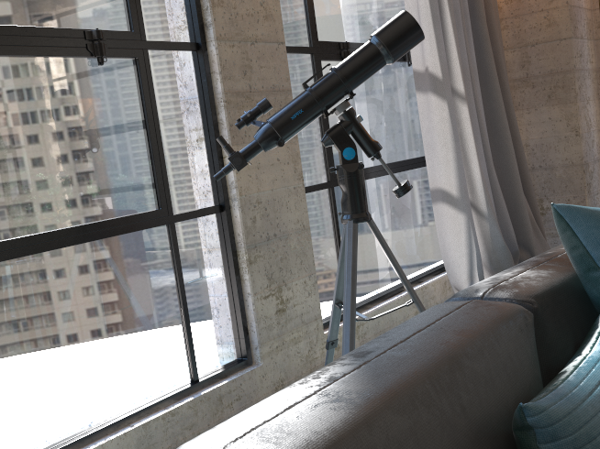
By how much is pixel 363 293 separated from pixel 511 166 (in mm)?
1342

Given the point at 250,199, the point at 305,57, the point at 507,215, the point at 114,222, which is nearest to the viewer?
the point at 114,222

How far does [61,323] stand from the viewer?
100 inches

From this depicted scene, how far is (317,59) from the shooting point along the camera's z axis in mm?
3795

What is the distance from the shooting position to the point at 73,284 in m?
2.59

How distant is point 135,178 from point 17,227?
51 cm

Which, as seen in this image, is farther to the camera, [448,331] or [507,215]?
[507,215]

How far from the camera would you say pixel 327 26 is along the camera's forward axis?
389 centimetres

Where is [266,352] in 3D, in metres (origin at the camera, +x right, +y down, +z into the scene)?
(-0.13, 0.52, 3.26)

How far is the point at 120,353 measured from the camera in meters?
2.73

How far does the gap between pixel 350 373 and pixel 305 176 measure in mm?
2567

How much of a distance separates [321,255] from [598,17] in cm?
300

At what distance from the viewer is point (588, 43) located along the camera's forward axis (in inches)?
213

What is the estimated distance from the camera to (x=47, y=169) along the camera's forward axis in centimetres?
254

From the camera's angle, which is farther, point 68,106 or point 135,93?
point 135,93

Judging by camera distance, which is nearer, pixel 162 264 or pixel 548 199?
pixel 162 264

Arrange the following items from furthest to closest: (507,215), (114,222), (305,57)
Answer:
(507,215) > (305,57) > (114,222)

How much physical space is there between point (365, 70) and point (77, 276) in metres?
1.14

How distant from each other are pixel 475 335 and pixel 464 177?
125 inches

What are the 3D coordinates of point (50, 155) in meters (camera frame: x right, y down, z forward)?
(-0.78, -0.21, 2.55)

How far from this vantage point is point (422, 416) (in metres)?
1.08

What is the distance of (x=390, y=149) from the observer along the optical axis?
4338 millimetres

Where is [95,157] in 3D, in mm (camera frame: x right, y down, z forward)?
(-672, -222, 2696)
